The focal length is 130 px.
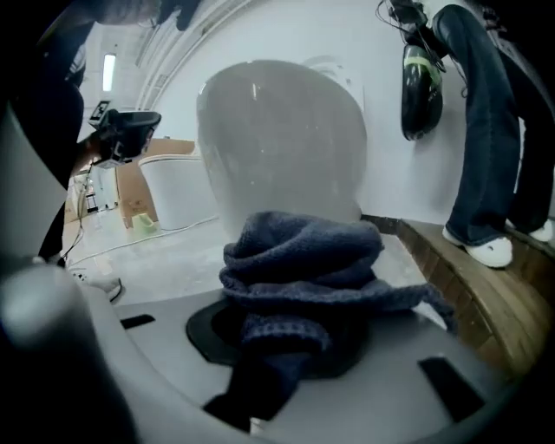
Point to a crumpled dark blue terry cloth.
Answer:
[304,261]

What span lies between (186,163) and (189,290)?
0.662 metres

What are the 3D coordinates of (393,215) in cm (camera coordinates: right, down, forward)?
(61.4, -2.5, 59.9)

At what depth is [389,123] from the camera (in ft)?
1.485

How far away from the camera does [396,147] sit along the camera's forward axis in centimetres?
47.5

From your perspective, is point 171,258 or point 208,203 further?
point 208,203

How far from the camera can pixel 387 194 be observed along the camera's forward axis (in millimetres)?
579

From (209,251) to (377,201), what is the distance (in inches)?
32.98

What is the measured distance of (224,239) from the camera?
55.5 cm

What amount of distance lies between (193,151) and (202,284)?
1.160 meters

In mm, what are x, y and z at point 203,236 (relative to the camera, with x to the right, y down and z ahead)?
(-387, 80, 580)

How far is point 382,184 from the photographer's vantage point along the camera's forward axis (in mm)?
569

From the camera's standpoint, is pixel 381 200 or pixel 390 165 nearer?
pixel 390 165

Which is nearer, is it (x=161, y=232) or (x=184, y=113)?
(x=161, y=232)

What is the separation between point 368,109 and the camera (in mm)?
473

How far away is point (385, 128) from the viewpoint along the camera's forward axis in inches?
18.61

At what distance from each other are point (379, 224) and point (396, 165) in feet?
1.098

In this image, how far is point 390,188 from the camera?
21.97 inches
